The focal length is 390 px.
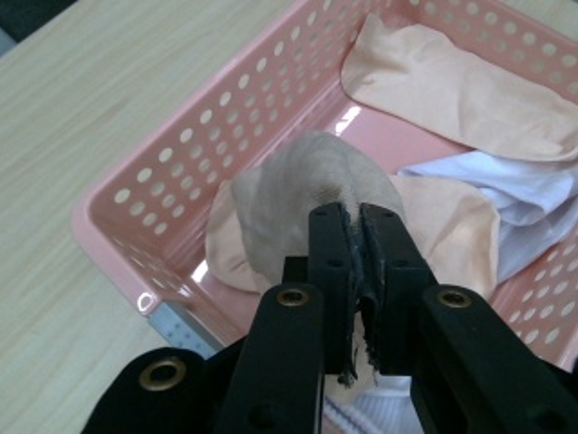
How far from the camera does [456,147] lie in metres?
0.270

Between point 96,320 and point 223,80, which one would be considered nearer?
point 223,80

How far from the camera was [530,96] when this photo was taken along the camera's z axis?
27.3 centimetres

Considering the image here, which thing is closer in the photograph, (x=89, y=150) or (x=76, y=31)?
(x=89, y=150)

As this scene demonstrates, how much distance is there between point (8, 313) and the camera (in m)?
0.260

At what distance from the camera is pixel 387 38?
0.285 metres

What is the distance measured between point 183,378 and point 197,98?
171 millimetres

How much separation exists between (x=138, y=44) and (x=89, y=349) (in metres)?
0.238

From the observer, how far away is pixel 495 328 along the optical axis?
62mm

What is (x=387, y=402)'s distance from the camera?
0.203 meters

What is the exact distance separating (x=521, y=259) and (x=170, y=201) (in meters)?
0.215

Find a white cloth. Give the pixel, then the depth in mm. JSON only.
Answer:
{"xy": [531, 194], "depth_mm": 212}

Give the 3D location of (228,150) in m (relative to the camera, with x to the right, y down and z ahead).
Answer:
(-0.038, -0.042, 0.251)

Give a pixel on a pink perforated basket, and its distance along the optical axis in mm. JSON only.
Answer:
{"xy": [161, 190], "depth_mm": 225}

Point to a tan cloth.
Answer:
(315, 185)

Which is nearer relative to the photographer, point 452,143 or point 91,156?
point 452,143

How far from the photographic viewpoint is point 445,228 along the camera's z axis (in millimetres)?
220

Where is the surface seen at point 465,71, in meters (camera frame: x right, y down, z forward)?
(0.134, -0.111, 0.287)

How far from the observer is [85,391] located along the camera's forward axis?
24.0cm

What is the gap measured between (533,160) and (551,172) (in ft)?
0.045
